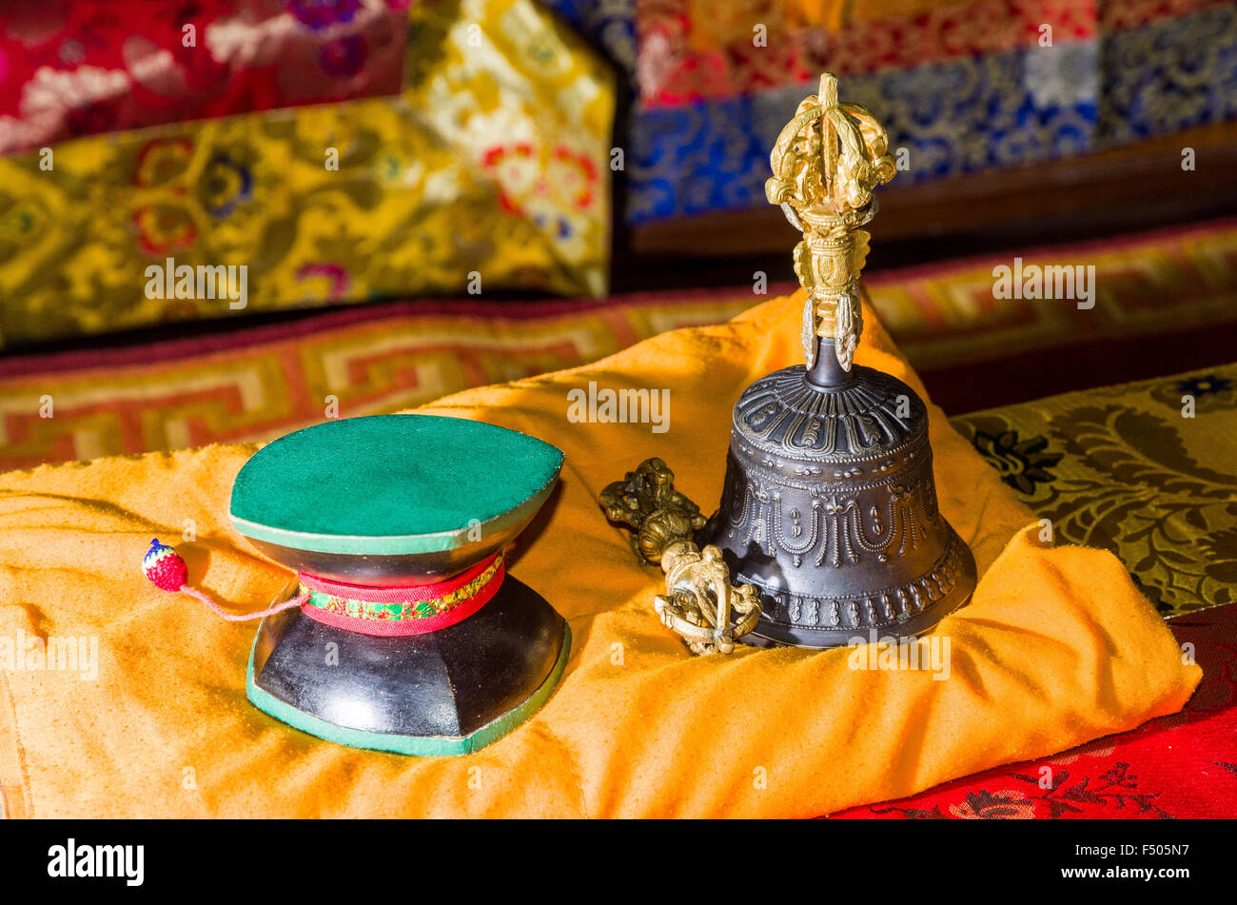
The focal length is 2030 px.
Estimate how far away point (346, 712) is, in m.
0.611
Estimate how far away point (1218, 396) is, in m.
0.841
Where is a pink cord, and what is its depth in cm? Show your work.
Position in the image: (245, 616)
Endpoints: (181, 590), (308, 599)
Apparent size = sqrt((308 - 181)**2 + (599 - 590)**2) = 127 px
Real size ~ 4.0 cm
Depth = focal length * real size / apparent size = 2030 * 4.0 / 127 = 63.9 cm
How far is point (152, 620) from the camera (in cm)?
65.2
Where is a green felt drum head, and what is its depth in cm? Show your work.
Position in the image: (392, 486)
Endpoints: (231, 499), (558, 471)
Apparent size = sqrt((558 - 231)**2 + (499 - 471)**2) = 328 px
Real size ~ 9.8 cm
Depth = focal length * real size / apparent size = 2030 * 9.8 / 328 = 60.7 cm
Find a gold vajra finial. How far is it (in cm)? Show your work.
Position in the image: (829, 209)
Endpoints: (827, 73), (846, 370)
Apparent size = sqrt((846 - 827)**2 + (370 - 73)**2) = 298 px
Real size ~ 9.3 cm
Depth = focal length * real size / apparent size = 2030 * 9.3 / 298 = 63.4 cm
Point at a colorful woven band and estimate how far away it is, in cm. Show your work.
Position in the image: (402, 602)
Endpoints: (301, 610), (496, 590)
Apparent size = sqrt((496 - 301)**2 + (610 - 590)**2) = 196 px
Real size ~ 5.9 cm
Depth = focal length * real size / apparent size = 2030 * 5.9 / 196 = 61.1 cm
